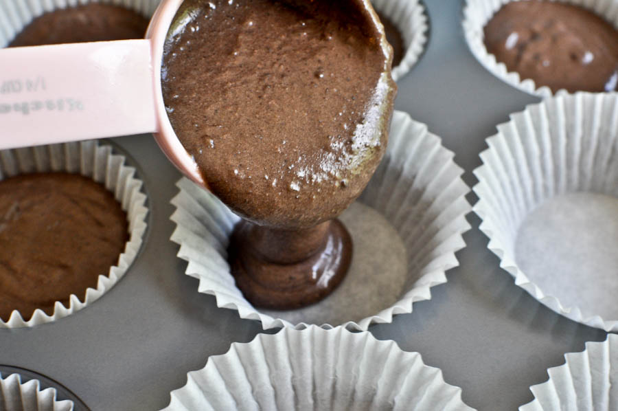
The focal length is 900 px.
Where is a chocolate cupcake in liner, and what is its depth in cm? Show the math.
Pixel: (377, 226)
Opposite edges: (187, 273), (470, 209)
Apparent size = sqrt((470 - 187)^2 + (273 - 209)^2) = 290 px
Physical size ≈ 6.8 cm
Distance from the camera = focal length * physical size / apparent size = 900 * 6.8 / 290 = 21.1 cm
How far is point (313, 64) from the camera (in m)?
0.18
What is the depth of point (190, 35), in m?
0.17
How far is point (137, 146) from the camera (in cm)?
21.5
